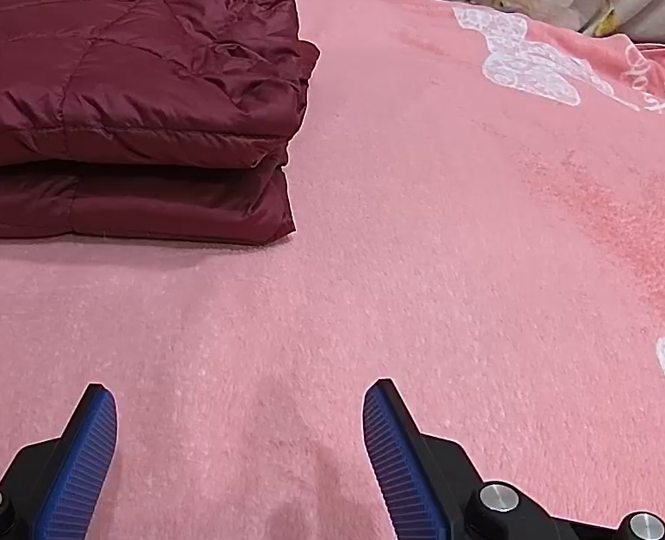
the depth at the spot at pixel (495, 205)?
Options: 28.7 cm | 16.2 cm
28.7 cm
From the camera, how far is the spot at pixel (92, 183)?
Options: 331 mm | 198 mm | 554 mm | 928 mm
198 mm
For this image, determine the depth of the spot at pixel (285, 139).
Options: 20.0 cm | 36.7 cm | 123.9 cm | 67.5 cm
20.0 cm
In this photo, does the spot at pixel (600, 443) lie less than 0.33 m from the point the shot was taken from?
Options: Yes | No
Yes
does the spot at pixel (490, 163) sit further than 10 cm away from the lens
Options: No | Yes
Yes
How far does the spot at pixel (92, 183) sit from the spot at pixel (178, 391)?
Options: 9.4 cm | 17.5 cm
9.4 cm
